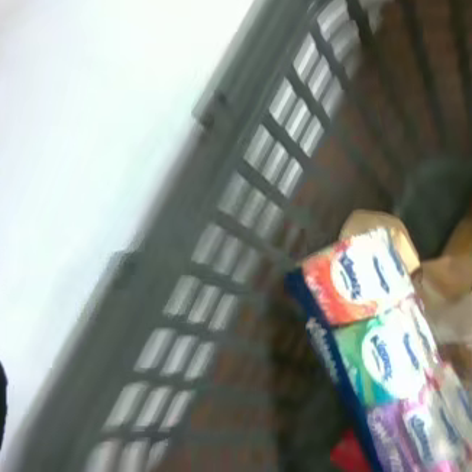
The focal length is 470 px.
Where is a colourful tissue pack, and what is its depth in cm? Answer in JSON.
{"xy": [420, 433], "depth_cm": 28.7}
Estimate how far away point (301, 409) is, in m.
0.444
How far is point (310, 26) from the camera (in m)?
0.327
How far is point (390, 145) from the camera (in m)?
0.444
